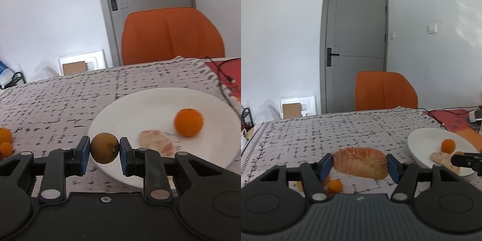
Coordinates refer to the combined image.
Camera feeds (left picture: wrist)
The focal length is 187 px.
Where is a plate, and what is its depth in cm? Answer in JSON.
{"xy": [150, 106], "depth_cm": 30.3}
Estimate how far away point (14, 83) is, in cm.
182.7
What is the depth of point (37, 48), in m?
1.809
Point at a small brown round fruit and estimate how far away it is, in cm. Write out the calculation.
Pixel: (104, 148)
Edge pixels: (104, 132), (104, 164)
Size in pixels = 164 - 132 = 32 px
Physical size: about 2.2 cm
Distance = focal length * physical size / size in pixels = 187 * 2.2 / 32 = 12.9 cm
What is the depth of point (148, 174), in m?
0.071
